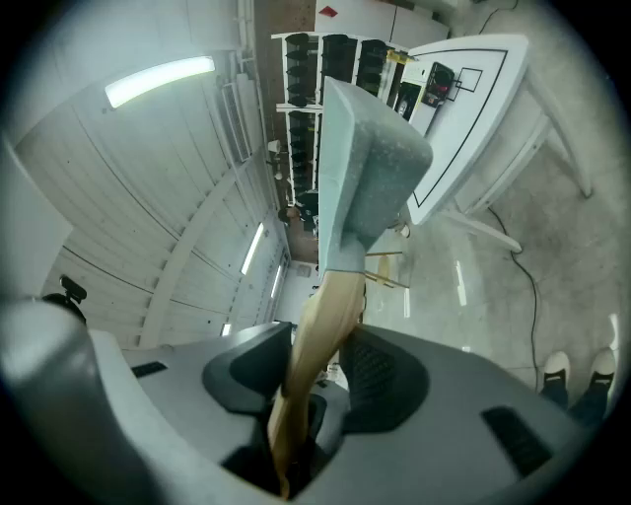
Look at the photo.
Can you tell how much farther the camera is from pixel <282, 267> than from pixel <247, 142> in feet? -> 7.8ft.
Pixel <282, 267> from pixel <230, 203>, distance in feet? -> 8.1ft.
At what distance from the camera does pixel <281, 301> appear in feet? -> 13.7ft.
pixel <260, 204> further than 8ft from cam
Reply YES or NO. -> YES.
